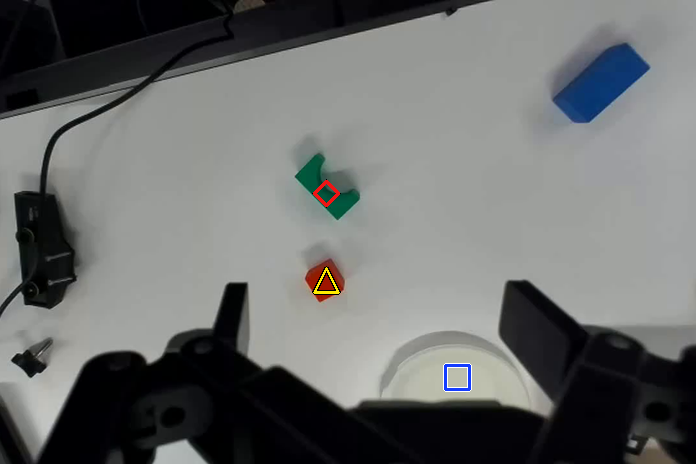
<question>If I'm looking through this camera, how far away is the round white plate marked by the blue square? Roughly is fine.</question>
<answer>0.50 metres</answer>
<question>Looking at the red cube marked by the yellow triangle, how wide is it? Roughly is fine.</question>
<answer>0.04 metres</answer>
